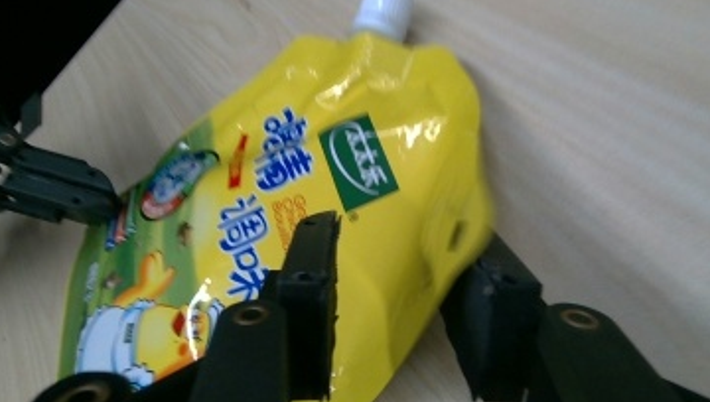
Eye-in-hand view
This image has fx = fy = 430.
Please compare the surface at <539, 121> and the surface at <225, 158> and say which is nearer to the camera. Format: JSON
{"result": "surface at <539, 121>"}
Relative to the camera, is the surface at <87, 58> farther off than the white cap seen at <381, 4>? Format: JSON
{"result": true}
Which of the surface at <275, 176> and the surface at <117, 235> is at the front, depth-wise? Format: JSON
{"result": "surface at <275, 176>"}
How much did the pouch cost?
I can't tell the pouch's price from the photo.
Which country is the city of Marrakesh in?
Morocco
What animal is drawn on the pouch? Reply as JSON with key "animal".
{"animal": "chicken"}
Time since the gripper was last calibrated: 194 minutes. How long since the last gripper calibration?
194 minutes
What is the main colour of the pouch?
Bright yellow
How far from the camera would you say the surface at <346, 91> is? (in millimetres) No need to be exact. Format: JSON
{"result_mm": 160}
